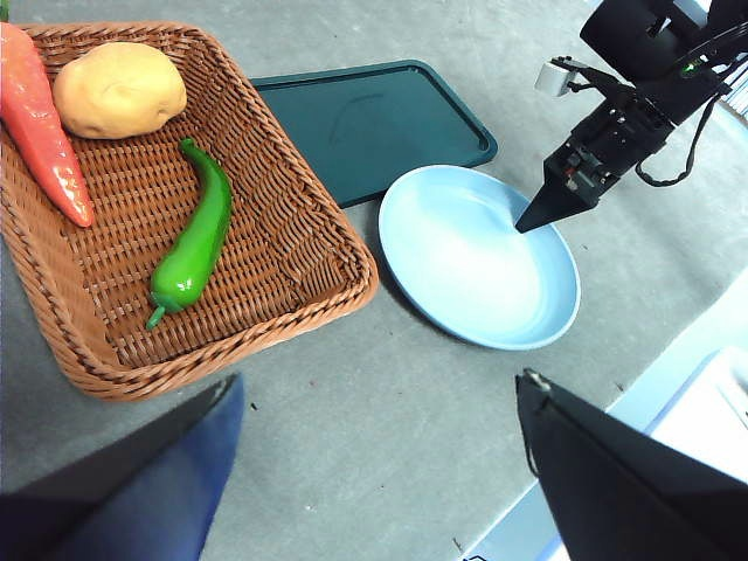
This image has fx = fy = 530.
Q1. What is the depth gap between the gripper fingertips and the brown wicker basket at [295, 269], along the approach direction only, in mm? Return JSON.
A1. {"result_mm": 260}

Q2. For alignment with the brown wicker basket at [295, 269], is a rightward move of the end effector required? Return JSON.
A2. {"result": false}

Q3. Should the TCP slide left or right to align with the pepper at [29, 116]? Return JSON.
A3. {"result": "left"}

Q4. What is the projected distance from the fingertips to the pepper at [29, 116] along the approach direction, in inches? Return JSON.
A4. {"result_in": 9.3}

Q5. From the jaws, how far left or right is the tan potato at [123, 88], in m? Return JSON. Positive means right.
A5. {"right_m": -0.181}

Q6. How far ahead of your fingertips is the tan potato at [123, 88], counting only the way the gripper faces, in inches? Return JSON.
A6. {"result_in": 11.0}

